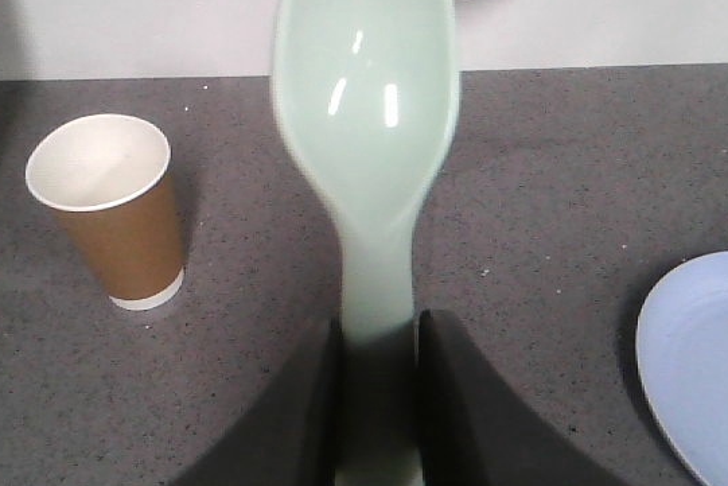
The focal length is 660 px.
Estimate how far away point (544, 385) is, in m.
0.466
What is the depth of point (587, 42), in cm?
70.9
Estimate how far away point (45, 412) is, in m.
0.446
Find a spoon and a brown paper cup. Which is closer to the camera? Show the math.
Spoon: pixel (365, 80), depth ≈ 14.2 cm
Brown paper cup: pixel (98, 170), depth ≈ 47.1 cm
Compare the depths: 14.2 < 47.1
Closer to the camera: spoon
